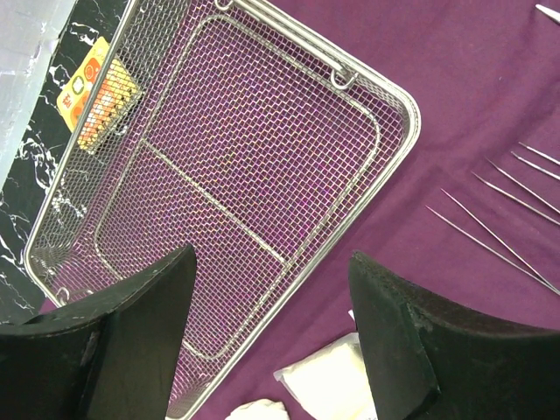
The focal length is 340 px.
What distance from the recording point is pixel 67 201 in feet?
1.324

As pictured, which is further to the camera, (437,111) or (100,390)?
(437,111)

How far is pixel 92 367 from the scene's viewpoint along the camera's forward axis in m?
0.067

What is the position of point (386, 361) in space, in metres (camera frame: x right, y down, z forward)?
(0.032, 0.042, 0.096)

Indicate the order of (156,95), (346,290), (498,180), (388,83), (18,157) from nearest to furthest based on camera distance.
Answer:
1. (388,83)
2. (498,180)
3. (346,290)
4. (156,95)
5. (18,157)

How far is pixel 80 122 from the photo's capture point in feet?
1.019

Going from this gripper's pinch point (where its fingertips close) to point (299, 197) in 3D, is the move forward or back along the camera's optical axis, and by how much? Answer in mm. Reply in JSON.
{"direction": "forward", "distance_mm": 165}

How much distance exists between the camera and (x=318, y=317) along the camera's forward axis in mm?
320

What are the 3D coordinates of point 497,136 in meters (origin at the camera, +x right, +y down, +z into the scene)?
(0.164, -0.055, 0.248)

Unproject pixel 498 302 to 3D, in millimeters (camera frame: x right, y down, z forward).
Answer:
(174, 70, 263)

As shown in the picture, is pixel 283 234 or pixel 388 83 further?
pixel 283 234

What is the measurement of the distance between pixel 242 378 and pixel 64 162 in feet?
0.924

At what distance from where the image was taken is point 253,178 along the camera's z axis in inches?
12.89

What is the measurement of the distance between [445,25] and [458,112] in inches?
2.56

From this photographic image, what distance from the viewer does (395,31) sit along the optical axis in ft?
0.875

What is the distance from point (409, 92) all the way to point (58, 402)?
11.17 inches

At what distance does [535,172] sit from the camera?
24.3 cm

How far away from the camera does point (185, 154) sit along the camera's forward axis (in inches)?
13.92

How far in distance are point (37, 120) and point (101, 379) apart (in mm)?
476

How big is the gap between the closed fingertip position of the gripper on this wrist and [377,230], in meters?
0.167

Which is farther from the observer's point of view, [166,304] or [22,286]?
[22,286]

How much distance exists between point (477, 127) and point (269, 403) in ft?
1.025

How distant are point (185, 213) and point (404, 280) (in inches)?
11.41

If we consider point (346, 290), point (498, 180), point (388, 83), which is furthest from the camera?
point (346, 290)

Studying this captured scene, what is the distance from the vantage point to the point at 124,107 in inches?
14.41

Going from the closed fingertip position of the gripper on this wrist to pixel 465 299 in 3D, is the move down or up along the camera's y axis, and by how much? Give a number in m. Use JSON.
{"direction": "down", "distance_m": 0.051}

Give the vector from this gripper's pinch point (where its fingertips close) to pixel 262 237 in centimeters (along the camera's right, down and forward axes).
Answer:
(-0.9, 0.5, 18.2)
